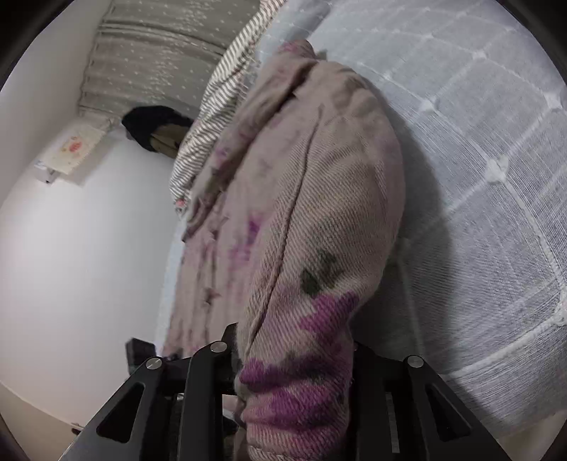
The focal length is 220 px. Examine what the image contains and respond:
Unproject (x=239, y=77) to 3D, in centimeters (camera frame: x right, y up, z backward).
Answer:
(-17.5, 67.8, -66.8)

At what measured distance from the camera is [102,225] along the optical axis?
1444mm

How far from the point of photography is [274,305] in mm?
69

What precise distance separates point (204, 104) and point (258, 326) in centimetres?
117.7

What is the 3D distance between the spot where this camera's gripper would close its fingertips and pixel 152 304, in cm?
178.5

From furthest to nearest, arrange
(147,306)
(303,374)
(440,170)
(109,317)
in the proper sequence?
(147,306) → (109,317) → (440,170) → (303,374)

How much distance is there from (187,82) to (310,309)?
8.949 ft

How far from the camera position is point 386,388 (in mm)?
64

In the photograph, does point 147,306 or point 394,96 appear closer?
point 394,96

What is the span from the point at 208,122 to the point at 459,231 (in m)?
1.130

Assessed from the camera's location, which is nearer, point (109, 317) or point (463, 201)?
point (463, 201)

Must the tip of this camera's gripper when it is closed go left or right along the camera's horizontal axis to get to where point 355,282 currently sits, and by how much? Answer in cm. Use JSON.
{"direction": "right", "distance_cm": 2.3}

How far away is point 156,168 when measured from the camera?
6.902ft

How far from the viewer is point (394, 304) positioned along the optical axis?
0.095 m

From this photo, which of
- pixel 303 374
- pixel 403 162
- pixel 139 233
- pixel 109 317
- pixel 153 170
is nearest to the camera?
pixel 303 374

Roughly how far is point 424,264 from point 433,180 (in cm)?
4.2

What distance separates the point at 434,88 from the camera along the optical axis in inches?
3.36

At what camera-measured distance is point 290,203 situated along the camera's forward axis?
83mm

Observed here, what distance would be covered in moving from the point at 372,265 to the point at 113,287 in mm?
1893

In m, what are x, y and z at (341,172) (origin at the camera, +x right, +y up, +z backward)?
(0.022, 0.029, -0.079)

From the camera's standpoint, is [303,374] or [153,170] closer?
[303,374]

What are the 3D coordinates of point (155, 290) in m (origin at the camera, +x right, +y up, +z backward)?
(-1.067, -0.365, -1.568)

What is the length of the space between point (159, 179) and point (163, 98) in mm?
1019

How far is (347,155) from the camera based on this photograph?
0.273 feet

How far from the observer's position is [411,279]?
0.296 ft

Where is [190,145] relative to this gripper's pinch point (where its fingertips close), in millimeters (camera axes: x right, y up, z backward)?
(-504, 589, -890)

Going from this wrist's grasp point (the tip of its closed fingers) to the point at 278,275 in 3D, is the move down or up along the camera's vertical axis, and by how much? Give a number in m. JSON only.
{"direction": "up", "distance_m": 0.027}
